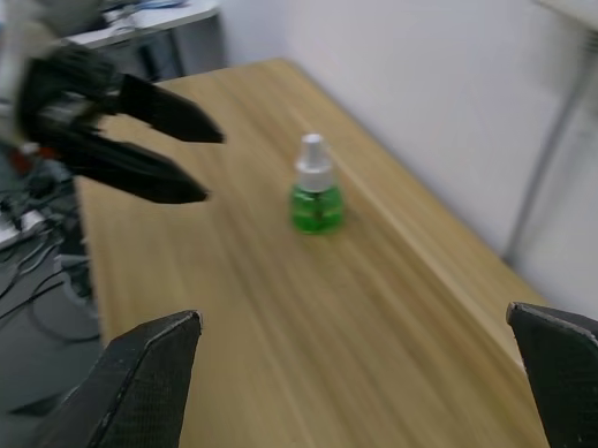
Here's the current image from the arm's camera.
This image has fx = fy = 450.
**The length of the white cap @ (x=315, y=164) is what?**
Around 4.9cm.

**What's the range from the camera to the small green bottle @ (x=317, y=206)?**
Around 40.4cm.

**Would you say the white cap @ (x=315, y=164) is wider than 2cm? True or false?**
True.

